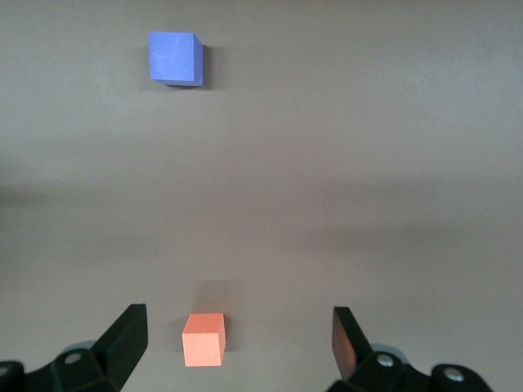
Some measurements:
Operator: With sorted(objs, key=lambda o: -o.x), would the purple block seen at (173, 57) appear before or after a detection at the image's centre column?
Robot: after
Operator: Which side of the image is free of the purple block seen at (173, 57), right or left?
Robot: right
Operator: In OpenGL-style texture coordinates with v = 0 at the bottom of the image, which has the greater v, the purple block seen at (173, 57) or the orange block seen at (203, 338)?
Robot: the purple block
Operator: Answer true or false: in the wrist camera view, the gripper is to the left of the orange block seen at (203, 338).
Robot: false
